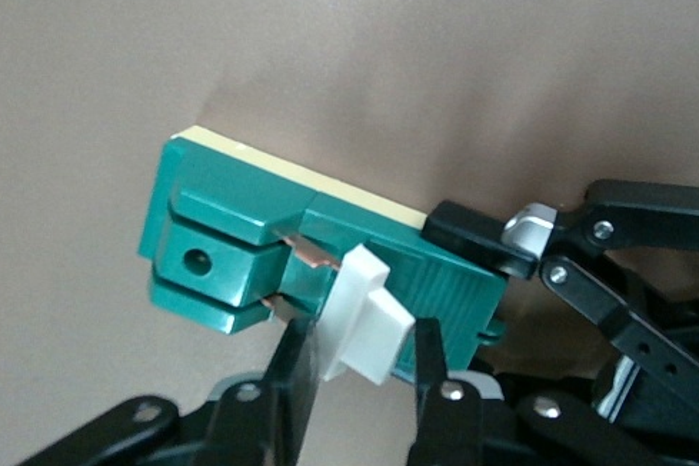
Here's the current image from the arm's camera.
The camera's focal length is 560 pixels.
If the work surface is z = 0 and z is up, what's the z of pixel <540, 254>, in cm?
It's 2.3 cm up.
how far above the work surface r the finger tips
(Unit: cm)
The drop is 4.1 cm.
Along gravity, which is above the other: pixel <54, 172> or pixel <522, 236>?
It's pixel <522, 236>.
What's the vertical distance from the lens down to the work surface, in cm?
It's 18.3 cm up.
